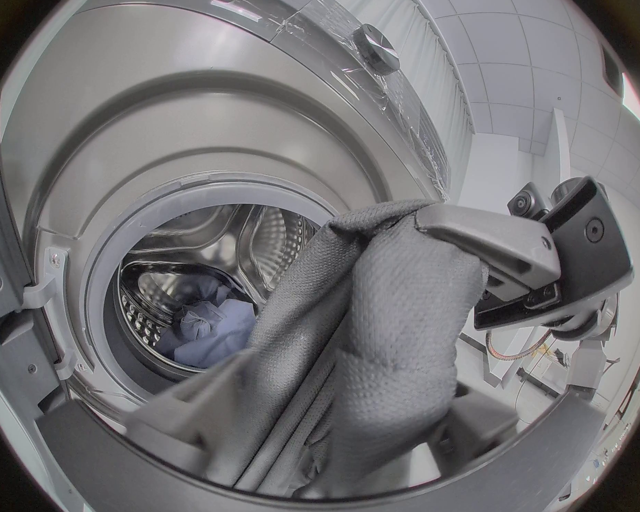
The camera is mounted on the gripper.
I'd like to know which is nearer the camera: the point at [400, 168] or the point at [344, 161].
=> point at [344, 161]
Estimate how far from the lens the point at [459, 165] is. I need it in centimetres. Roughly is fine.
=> 169
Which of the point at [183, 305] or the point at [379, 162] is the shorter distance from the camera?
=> point at [379, 162]
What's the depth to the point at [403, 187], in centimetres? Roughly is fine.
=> 21
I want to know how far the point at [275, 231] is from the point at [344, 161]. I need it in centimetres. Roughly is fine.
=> 34
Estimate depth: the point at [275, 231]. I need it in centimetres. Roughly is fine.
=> 47
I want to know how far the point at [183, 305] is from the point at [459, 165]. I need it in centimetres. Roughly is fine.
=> 271
